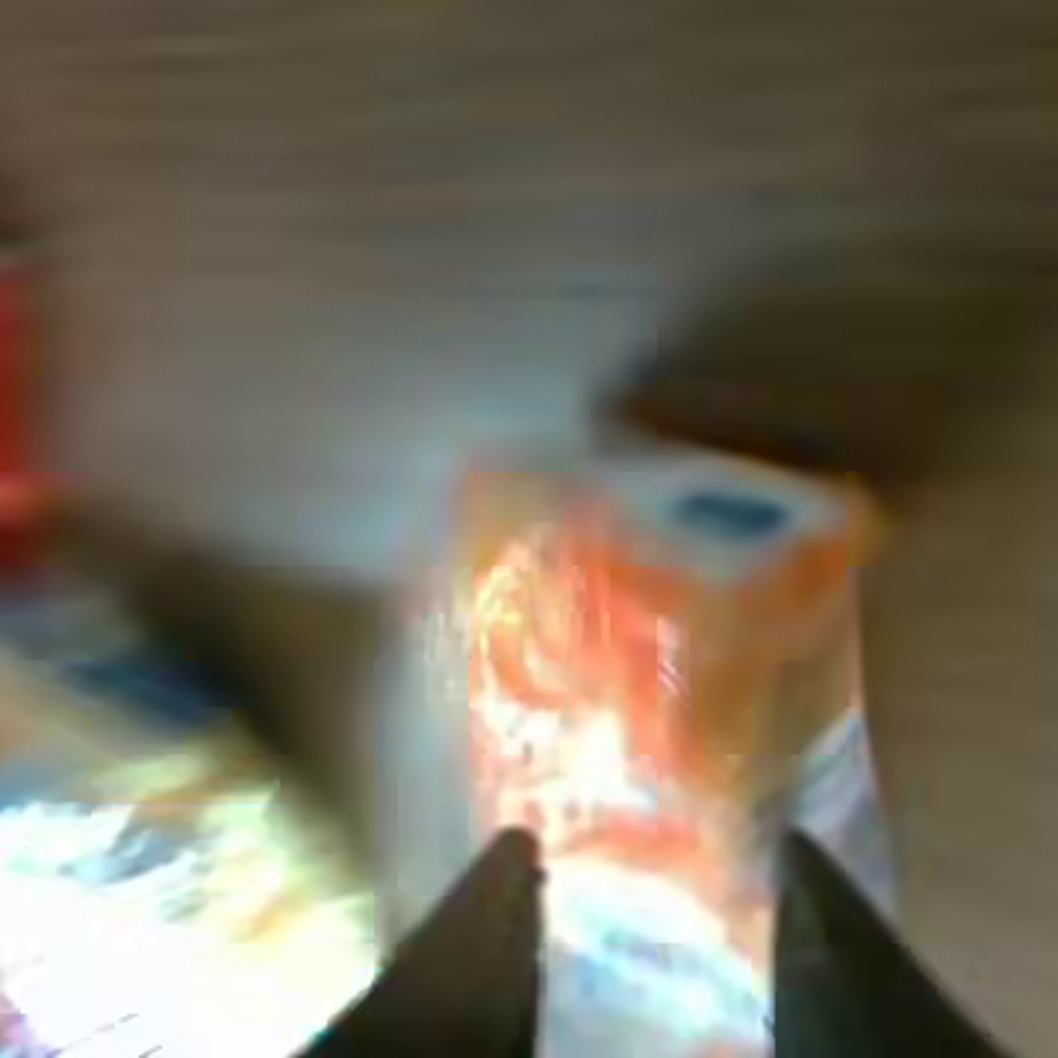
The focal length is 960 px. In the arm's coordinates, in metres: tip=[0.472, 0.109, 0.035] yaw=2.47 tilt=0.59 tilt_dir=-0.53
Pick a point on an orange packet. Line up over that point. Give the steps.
Orange packet: pixel (643, 649)
Where the gripper would land: (679, 839)
Error right in the picture ~ -0.009 m
Error up in the picture ~ 0.019 m
Picture right, in the arm's axes = (cos(yaw), sin(yaw)) = (cos(2.47), sin(2.47)) = (-0.783, 0.622)
Picture up, in the arm's axes = (-sin(yaw), cos(yaw)) = (-0.622, -0.783)
Move = error right * picture right + error up * picture up = -0.009 * (-0.783, 0.622) + 0.019 * (-0.622, -0.783) = (-0.005, -0.020) m
Target = tip + move = (0.472, 0.109) + (-0.005, -0.020) = (0.467, 0.089) m
Length of the move = sqrt((-0.005)**2 + (-0.020)**2) = 0.021 m
Lined up already (within 0.02 m)? 0.021 >= 0.02, so no
